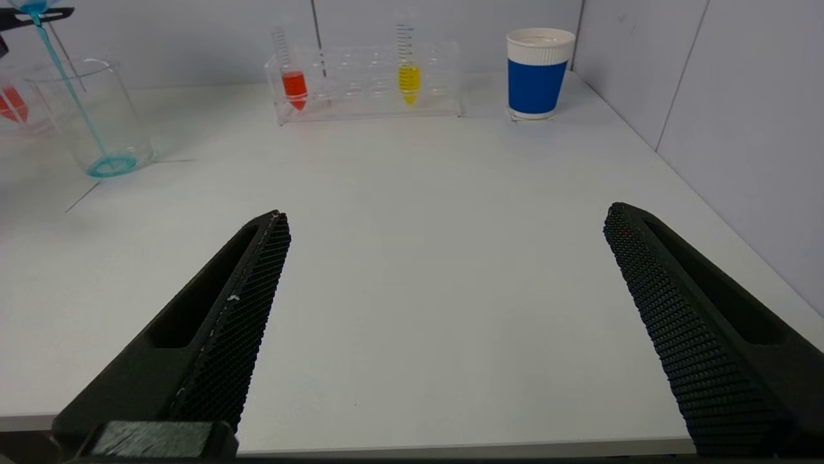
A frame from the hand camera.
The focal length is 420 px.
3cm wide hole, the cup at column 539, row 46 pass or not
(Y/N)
N.
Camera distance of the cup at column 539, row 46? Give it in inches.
Maybe 18in.
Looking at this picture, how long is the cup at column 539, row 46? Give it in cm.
close to 11cm
